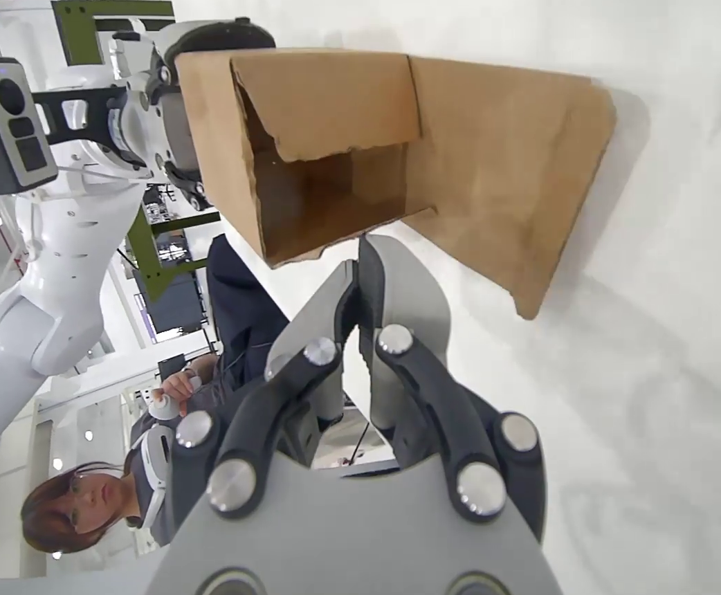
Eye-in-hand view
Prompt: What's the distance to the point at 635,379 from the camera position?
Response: The depth is 4.3 in.

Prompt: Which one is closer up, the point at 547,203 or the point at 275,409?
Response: The point at 275,409 is closer.

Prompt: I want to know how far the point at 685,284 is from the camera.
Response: The point at 685,284 sits about 3.4 in away.

